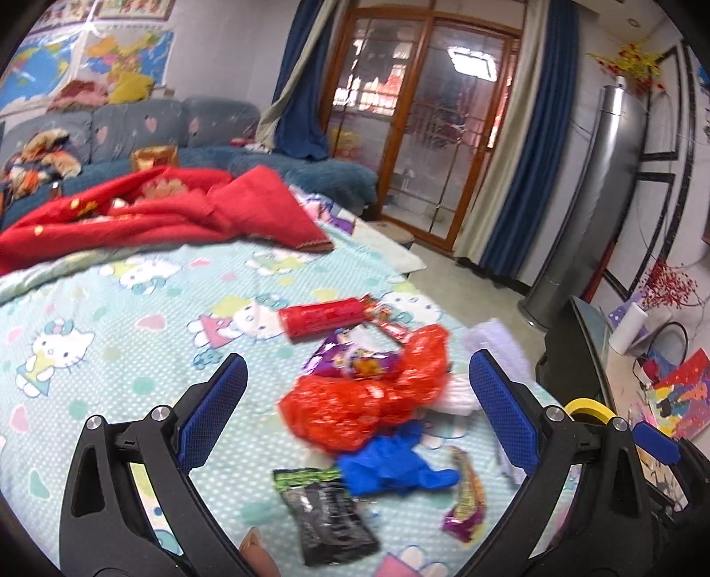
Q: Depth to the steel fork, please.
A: Steel fork not visible.
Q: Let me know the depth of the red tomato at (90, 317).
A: Not in view.
Q: At which pixel can you see a purple snack wrapper, and how far away, in centimeters?
A: (355, 360), 19.5 centimetres
Q: Estimate depth: the crumpled red plastic bag.
A: ~17.4 centimetres.
Q: From the camera's point of view, which is nearer: the spot at pixel (140, 418) or the spot at pixel (331, 148)?
A: The spot at pixel (140, 418).
Q: Check whether the camera can see a red tube wrapper.
A: Yes.
